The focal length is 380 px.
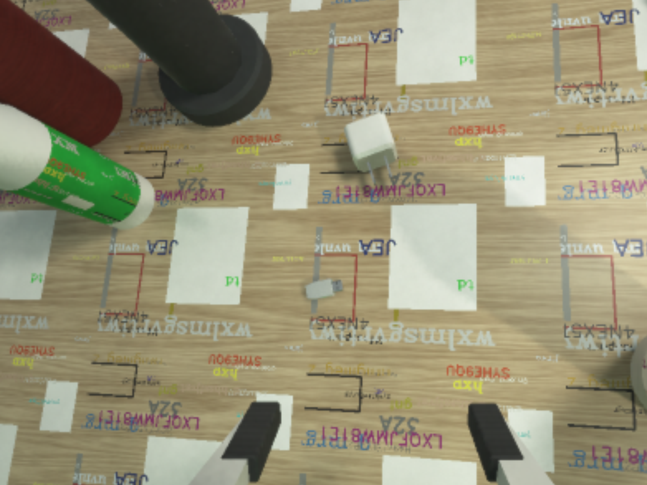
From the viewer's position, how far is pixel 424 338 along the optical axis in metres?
0.248

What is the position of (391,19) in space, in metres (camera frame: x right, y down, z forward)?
(0.060, -0.176, 0.320)

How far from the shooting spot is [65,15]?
428 mm

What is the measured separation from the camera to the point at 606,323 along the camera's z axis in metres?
0.213

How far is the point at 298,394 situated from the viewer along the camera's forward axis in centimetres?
26.6

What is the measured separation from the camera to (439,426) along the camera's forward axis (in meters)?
0.230

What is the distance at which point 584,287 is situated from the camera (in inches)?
8.77

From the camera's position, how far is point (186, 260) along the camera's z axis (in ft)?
1.054

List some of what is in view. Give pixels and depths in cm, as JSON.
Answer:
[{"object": "mug", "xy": [0, 55], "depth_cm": 29.8}, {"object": "plug", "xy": [371, 143], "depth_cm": 26.8}]

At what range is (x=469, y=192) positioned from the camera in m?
0.264
